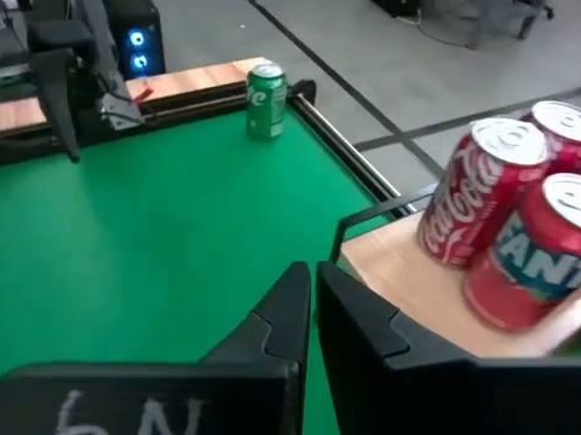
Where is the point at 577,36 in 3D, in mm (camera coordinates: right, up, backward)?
(2355, 1481, -3221)

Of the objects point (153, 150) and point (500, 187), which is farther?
point (153, 150)

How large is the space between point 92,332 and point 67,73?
28.4cm

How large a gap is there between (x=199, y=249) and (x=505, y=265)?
368 millimetres

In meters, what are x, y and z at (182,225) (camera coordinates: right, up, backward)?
(-0.152, -0.011, -0.550)

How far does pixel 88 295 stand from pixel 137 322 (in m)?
0.072

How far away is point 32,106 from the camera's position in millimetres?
698

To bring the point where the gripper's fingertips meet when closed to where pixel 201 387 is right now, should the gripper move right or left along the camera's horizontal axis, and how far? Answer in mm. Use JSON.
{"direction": "left", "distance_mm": 16}

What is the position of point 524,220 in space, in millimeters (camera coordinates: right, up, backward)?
(153, -2, -259)

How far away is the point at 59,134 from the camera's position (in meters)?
0.276

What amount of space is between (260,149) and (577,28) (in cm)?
393.8

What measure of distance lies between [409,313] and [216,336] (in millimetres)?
226

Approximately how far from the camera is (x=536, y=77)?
2704 millimetres

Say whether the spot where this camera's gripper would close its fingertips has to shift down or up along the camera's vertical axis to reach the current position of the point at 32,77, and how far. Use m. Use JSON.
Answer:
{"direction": "up", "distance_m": 0.122}

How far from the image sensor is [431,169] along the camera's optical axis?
1978 mm

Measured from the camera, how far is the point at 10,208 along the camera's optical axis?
54.1 centimetres

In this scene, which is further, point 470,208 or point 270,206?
point 270,206

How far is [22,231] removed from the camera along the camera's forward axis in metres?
0.516

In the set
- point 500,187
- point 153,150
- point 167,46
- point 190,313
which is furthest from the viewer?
point 167,46

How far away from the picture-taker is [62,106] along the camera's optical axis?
279 mm

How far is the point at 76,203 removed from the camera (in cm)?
55.7

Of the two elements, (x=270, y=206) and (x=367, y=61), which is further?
(x=367, y=61)

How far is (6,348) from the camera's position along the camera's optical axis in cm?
41.4

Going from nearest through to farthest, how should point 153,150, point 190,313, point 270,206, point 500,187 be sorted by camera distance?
point 500,187, point 190,313, point 270,206, point 153,150

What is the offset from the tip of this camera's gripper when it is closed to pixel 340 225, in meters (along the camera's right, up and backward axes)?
(0.035, 0.011, -0.232)

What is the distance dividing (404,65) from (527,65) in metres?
0.930

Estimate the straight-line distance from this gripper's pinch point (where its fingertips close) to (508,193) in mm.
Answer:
226
